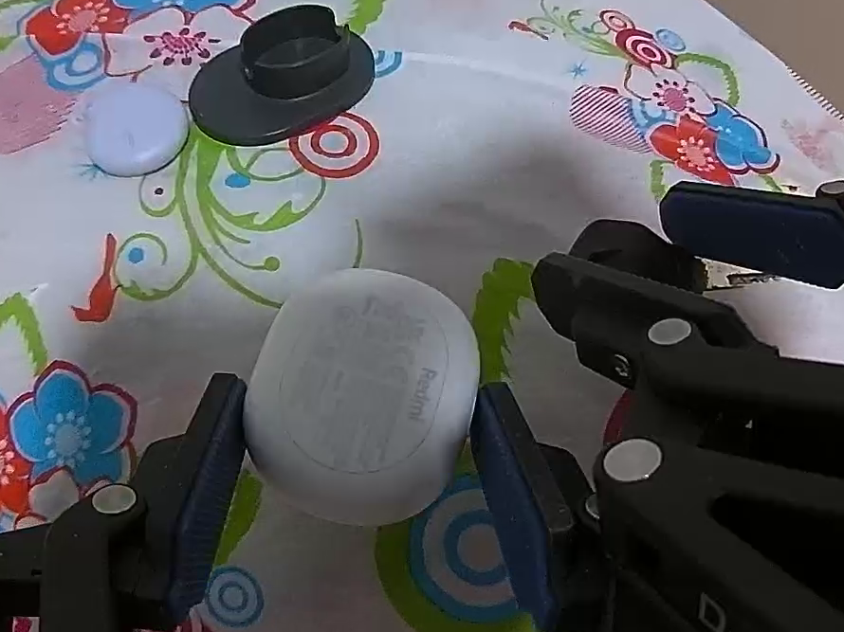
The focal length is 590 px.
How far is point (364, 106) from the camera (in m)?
0.208
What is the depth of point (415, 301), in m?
0.117
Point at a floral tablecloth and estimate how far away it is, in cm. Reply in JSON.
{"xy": [492, 148], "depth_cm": 19.7}
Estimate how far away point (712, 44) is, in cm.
23.8
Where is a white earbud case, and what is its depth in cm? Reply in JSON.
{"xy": [364, 394], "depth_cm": 10.6}
